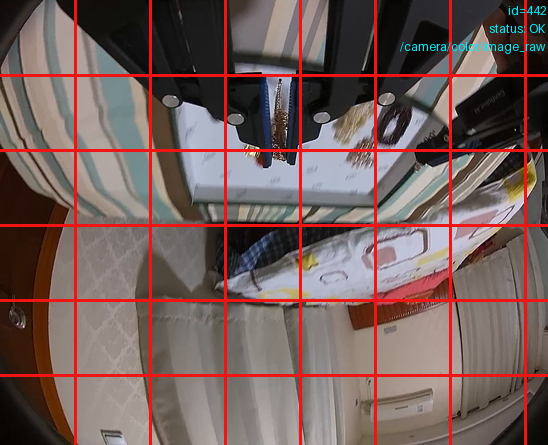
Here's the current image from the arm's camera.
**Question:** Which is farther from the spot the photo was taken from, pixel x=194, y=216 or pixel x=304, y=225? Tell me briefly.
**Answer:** Pixel x=304, y=225 is farther.

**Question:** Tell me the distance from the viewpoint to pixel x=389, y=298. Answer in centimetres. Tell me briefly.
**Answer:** The camera is 183.1cm from pixel x=389, y=298.

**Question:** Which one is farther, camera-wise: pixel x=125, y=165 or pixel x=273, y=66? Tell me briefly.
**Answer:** The farther one is pixel x=125, y=165.

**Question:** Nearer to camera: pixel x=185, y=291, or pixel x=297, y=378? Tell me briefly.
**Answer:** Pixel x=185, y=291 is closer to the camera.

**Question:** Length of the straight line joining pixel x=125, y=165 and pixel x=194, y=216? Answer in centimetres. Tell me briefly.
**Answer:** Close to 19.1cm.

